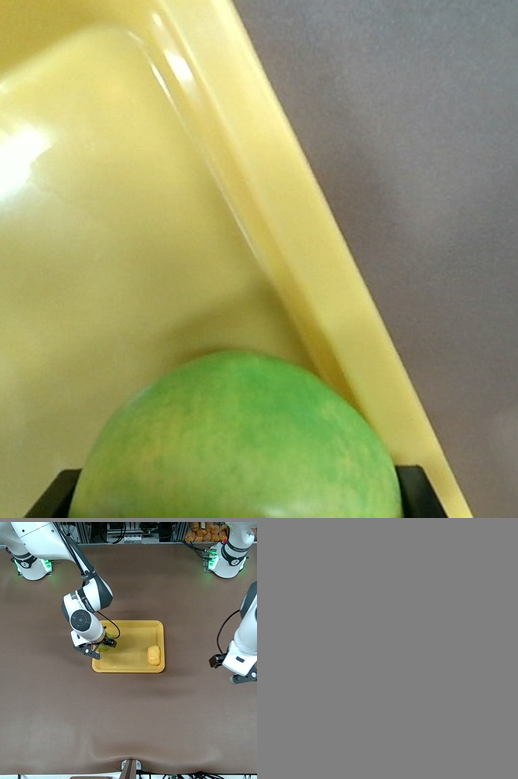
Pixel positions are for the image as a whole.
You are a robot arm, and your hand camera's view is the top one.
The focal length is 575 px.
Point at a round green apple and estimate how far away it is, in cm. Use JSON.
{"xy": [233, 502], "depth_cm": 10.8}
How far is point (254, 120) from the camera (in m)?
0.12
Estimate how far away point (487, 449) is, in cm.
18.9
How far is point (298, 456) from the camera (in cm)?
11.5
